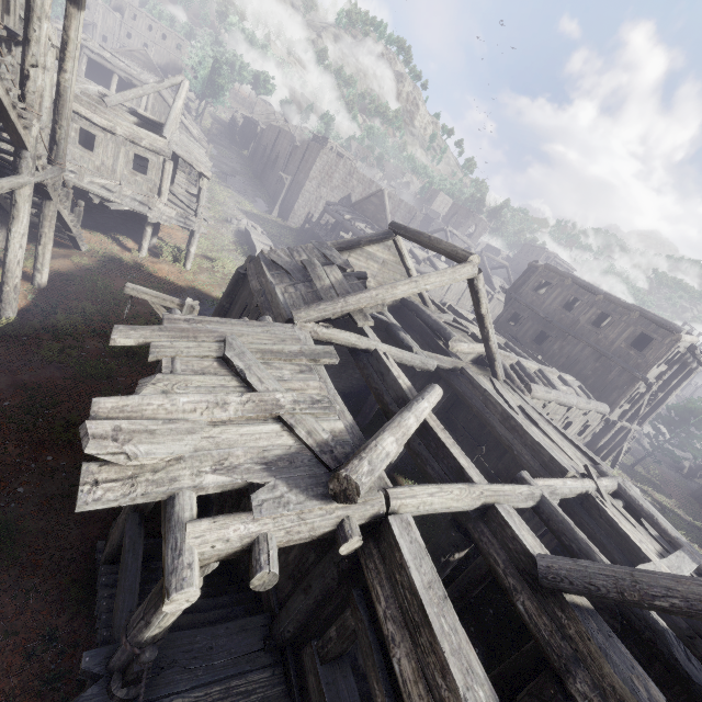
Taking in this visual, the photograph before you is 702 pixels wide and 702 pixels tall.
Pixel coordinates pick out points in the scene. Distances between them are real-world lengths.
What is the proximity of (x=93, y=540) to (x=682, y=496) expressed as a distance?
45825 mm

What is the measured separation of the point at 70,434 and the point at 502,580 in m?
10.4

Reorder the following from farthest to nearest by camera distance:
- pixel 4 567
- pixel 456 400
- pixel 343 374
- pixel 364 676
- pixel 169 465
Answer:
pixel 343 374
pixel 456 400
pixel 4 567
pixel 364 676
pixel 169 465

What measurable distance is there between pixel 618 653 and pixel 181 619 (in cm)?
609

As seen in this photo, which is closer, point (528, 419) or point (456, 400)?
point (528, 419)

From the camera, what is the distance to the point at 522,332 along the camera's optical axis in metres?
24.4

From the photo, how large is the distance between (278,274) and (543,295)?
20.4 meters

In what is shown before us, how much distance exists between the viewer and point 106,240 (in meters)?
18.8

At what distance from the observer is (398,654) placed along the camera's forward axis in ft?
12.4

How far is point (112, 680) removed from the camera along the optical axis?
4262mm

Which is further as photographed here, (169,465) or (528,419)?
(528,419)

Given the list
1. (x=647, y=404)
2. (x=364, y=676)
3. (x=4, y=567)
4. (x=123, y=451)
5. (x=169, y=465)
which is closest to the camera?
(x=123, y=451)

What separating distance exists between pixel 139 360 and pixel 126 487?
10299 millimetres

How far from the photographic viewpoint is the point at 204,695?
4.63m

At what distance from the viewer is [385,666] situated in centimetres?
406

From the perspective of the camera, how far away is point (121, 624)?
483 centimetres

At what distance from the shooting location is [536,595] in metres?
5.12

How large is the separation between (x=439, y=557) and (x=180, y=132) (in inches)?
1288

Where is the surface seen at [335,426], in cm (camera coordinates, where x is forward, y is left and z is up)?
(559, 25, -120)

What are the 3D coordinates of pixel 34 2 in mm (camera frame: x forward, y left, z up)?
(7926, 7146, 7864)

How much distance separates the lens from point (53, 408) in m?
9.66

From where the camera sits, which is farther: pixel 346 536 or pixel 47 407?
pixel 47 407

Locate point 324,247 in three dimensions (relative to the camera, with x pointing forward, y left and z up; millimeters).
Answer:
(11742, 899, 3468)
